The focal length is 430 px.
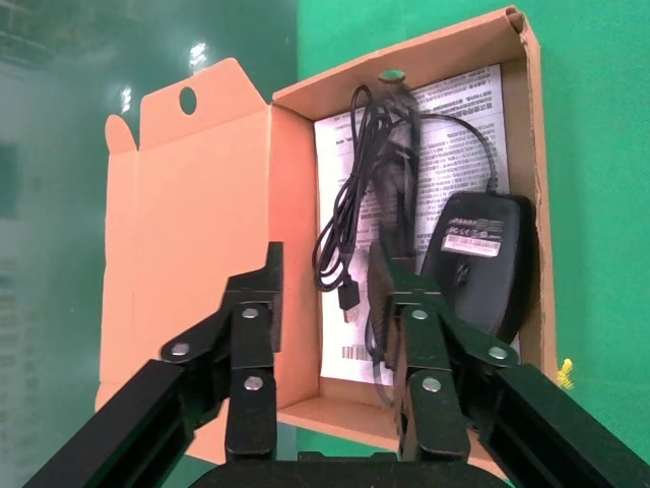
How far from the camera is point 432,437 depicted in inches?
3.23

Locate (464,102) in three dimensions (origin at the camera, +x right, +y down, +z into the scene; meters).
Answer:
(0.074, -0.076, 0.241)

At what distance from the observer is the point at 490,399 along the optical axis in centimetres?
10.7

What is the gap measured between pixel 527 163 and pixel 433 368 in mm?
155

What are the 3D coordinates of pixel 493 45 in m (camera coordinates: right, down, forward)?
(0.081, -0.096, 0.220)

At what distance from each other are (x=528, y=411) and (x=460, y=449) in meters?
0.023

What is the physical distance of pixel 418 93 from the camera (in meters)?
0.257

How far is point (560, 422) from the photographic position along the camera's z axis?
90mm

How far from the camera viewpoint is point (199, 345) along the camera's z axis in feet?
0.347

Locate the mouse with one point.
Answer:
(479,260)

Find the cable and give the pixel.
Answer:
(339, 219)

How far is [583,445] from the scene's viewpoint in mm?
85

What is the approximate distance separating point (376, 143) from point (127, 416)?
20.6 cm

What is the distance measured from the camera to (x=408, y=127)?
24.9 cm

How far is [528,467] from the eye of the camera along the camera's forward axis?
0.098 metres
